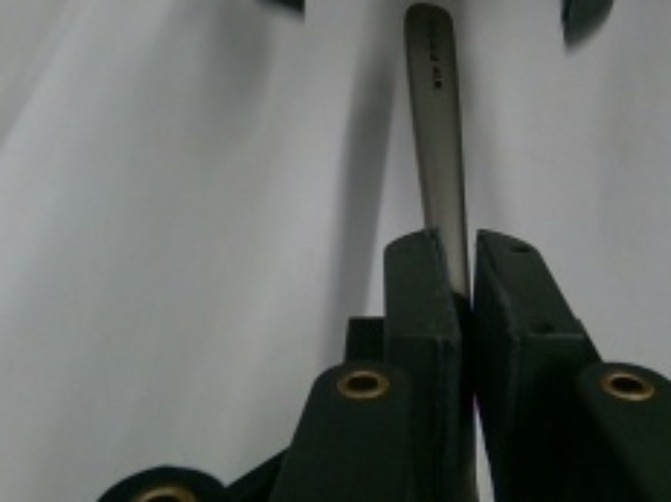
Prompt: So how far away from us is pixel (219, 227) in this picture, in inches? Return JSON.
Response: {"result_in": 7.2}

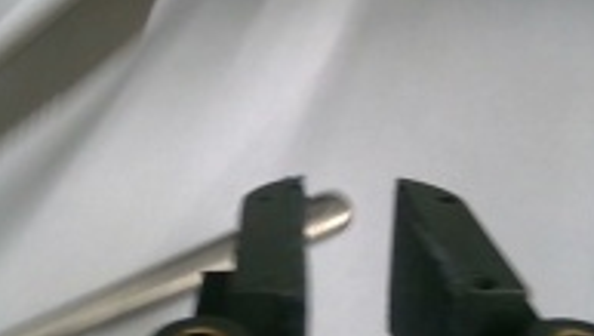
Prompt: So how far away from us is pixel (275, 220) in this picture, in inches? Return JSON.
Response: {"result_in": 3.6}

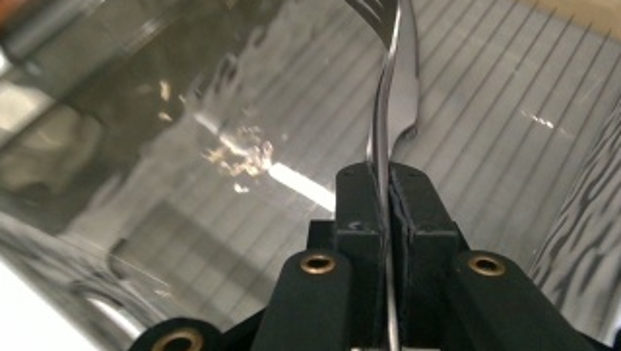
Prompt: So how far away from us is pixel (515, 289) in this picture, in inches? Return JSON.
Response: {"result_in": 2.5}

